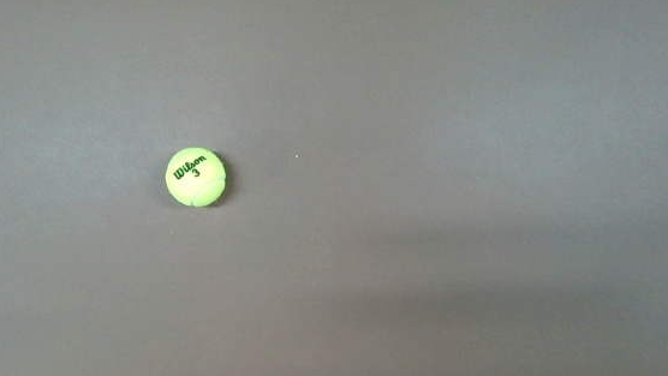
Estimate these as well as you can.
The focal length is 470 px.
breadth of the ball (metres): 0.066
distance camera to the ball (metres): 0.515
